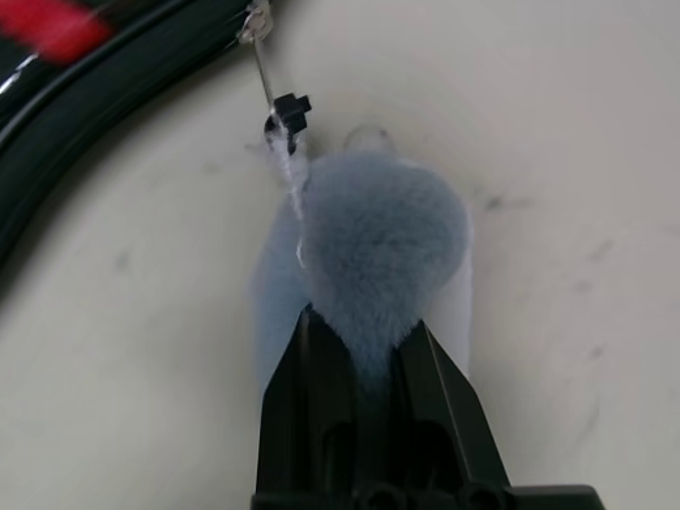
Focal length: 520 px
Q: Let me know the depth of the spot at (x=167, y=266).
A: 17 centimetres
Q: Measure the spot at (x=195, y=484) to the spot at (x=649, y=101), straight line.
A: 22 centimetres
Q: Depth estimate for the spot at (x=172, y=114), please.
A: 17 centimetres
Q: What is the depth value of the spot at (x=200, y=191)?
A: 17 centimetres
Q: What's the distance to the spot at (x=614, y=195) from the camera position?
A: 20 centimetres
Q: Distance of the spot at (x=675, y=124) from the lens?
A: 20 centimetres
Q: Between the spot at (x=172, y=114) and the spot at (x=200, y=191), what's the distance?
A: 3 centimetres
